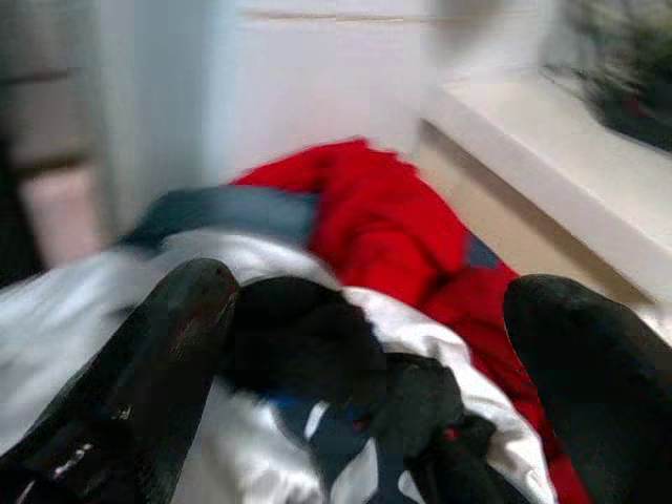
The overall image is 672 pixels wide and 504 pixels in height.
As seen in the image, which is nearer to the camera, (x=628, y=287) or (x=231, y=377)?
(x=231, y=377)

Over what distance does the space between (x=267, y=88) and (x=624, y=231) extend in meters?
0.272

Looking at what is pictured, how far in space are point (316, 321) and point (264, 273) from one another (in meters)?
0.040

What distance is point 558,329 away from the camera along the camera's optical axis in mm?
79

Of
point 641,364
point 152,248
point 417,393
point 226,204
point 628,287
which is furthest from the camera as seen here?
point 628,287

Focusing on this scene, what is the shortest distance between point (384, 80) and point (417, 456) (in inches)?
10.57

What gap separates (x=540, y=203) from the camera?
0.345 meters

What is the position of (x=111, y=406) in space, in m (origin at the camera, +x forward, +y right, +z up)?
(0.056, -0.029, -0.021)

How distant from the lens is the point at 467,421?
17.8cm

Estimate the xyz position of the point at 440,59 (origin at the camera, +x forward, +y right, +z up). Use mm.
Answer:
(364, 92, 161)

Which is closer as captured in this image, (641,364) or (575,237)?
(641,364)

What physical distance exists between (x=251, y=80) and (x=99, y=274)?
13.3cm

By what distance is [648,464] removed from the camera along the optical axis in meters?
0.060

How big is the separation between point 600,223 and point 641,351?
0.982ft

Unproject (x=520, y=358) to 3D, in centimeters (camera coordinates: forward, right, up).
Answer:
(9.5, 4.2, -2.5)

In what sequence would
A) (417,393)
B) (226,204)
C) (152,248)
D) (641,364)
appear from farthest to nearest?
(226,204) > (152,248) > (417,393) > (641,364)

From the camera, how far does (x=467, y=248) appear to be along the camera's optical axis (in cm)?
25.2

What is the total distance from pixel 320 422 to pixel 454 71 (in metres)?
0.342

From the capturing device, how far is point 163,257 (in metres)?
0.207

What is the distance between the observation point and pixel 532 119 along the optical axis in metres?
0.388

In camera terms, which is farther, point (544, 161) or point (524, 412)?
point (544, 161)

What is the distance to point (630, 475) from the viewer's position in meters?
0.064

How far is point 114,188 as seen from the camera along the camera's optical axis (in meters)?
0.350
